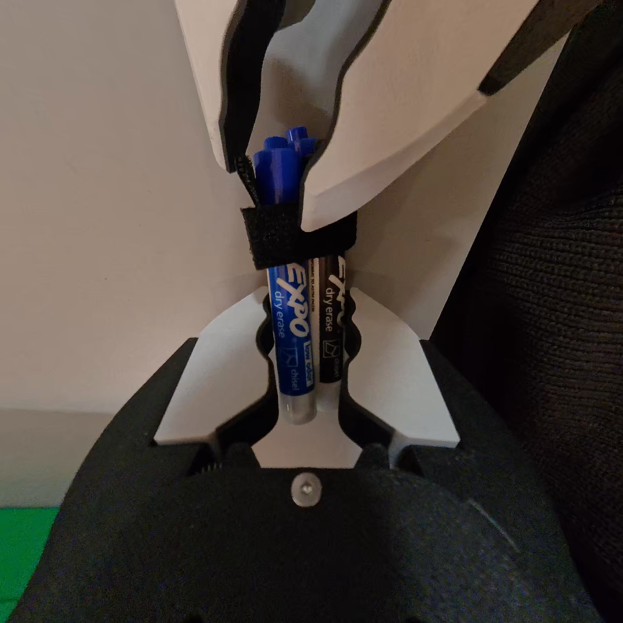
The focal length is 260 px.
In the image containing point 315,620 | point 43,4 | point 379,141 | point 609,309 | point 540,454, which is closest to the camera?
point 315,620

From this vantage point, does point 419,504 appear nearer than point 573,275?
Yes

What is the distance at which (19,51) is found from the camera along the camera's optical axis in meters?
0.10

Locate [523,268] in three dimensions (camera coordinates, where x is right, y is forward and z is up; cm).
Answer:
(12.5, 15.4, 2.5)

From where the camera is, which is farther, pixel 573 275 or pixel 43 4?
pixel 573 275

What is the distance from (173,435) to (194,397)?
1.1 centimetres

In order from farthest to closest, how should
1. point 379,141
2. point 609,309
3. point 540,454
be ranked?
1. point 540,454
2. point 609,309
3. point 379,141

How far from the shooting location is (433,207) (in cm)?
14.2

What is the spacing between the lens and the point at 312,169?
2.68 inches

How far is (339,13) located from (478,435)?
0.17 metres

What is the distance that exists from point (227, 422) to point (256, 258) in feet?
0.18

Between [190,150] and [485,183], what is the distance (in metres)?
0.15

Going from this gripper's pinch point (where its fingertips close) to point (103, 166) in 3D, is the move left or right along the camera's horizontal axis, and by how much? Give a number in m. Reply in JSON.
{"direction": "left", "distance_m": 0.093}

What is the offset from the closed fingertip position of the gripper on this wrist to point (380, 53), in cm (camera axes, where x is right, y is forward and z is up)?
(1.5, -9.5, 4.0)

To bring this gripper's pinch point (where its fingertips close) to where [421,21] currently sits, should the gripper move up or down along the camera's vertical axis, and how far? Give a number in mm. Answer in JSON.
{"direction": "up", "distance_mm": 41}

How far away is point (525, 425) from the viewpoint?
0.576ft

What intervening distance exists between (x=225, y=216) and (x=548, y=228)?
0.590ft

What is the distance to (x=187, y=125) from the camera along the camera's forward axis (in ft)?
0.39

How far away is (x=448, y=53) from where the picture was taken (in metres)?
0.05

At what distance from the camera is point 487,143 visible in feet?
0.44

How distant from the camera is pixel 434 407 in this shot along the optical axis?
0.230 feet

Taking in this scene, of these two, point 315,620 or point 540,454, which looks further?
point 540,454

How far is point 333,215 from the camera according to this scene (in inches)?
3.15

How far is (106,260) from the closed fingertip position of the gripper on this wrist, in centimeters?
10.5

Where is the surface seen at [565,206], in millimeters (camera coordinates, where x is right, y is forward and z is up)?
(142, 147, 59)

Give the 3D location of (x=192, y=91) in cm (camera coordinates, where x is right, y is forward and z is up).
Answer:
(-5.2, 11.4, 9.6)
